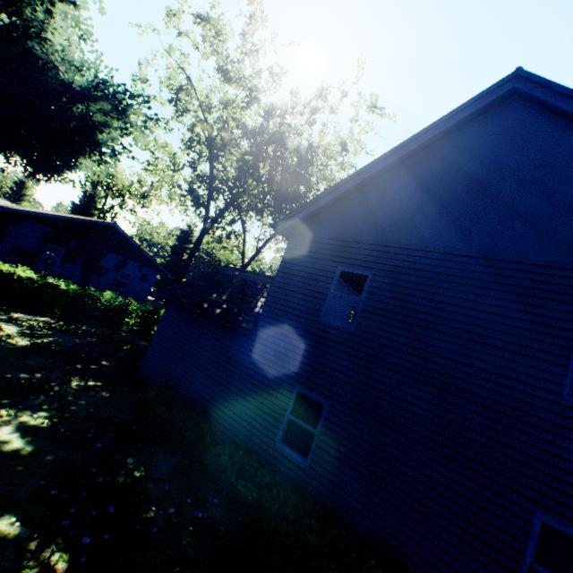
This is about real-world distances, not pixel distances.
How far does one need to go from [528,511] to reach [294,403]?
15.9ft

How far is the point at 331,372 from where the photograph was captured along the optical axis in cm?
734

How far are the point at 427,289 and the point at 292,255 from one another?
163 inches

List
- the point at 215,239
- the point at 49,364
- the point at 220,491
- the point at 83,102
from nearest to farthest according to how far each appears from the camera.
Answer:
the point at 220,491
the point at 49,364
the point at 83,102
the point at 215,239

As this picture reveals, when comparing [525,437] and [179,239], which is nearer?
[525,437]

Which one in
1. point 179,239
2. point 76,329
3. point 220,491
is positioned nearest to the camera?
point 220,491

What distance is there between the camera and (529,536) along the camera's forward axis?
470 cm

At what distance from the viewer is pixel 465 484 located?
5.31m

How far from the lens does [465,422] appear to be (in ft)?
18.4

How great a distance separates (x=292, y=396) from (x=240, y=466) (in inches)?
80.4

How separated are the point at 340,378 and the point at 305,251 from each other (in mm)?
3944

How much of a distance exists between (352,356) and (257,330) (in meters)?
3.19

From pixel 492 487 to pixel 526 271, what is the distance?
413 cm

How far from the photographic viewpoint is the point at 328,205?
893 centimetres

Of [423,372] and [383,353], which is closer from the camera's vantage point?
[423,372]

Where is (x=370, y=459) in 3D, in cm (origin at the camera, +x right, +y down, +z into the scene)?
(183, 379, 627)

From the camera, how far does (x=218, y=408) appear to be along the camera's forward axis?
8.92m

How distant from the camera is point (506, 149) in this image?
22.2 ft

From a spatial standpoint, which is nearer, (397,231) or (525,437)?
(525,437)

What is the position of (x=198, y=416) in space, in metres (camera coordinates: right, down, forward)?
(-2.58, 3.80, 8.37)

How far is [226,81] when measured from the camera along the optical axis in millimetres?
22469

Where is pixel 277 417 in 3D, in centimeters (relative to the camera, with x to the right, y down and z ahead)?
(-23, 355, 775)

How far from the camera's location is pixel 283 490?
614 centimetres
